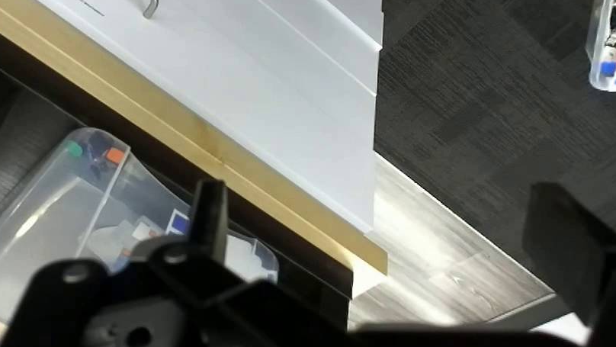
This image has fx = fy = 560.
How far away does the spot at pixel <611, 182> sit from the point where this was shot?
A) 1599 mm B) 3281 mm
A) 1599 mm
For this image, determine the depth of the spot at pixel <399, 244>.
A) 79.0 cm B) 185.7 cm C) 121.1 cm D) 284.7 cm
B) 185.7 cm
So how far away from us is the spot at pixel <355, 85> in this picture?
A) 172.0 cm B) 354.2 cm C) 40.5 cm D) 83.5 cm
D) 83.5 cm
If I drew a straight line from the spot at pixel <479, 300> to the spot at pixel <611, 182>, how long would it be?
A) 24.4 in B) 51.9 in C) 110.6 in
A) 24.4 in
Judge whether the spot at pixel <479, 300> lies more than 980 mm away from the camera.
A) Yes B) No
A) Yes
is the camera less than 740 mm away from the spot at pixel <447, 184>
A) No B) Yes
A) No
